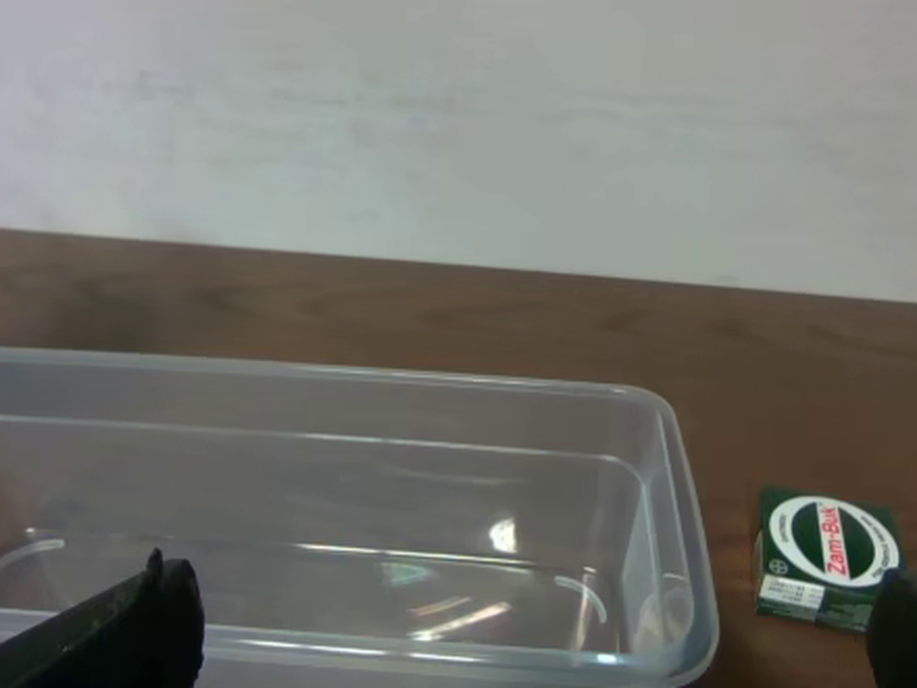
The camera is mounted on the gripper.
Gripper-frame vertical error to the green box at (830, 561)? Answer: Down by 0.126 metres.
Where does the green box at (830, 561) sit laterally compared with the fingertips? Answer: Right by 0.128 metres.
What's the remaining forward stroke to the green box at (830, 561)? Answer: ~0.162 metres.
